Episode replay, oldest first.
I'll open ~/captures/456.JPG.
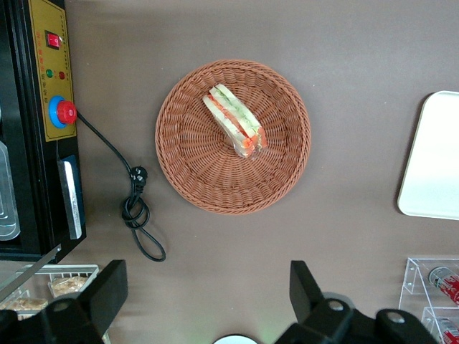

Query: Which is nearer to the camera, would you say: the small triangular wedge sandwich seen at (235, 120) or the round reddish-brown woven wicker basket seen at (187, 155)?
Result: small triangular wedge sandwich
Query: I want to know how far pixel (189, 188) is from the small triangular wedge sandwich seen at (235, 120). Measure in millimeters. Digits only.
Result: 175
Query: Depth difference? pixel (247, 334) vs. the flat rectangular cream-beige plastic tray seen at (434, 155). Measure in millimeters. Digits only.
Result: 127
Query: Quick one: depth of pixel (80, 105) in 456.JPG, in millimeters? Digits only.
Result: 562
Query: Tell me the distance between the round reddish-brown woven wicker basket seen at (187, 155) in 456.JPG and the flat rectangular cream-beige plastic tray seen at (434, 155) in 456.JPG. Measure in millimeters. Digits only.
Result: 512
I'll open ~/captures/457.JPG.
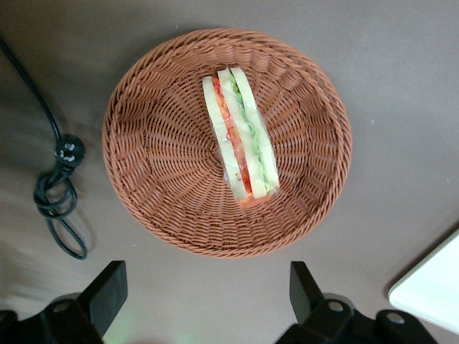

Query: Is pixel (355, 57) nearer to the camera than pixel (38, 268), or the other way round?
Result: pixel (355, 57)
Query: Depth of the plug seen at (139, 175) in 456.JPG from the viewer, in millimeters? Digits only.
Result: 571
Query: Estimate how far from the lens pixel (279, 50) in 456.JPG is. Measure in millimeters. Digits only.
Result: 534
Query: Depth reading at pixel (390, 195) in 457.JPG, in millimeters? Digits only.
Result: 405
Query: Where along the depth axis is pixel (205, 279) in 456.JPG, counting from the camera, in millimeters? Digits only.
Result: 662
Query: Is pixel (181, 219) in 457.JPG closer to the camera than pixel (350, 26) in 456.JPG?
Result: Yes
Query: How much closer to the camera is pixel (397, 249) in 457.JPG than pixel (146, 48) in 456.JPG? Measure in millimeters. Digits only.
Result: 83
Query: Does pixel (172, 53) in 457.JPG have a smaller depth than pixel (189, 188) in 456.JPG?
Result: Yes
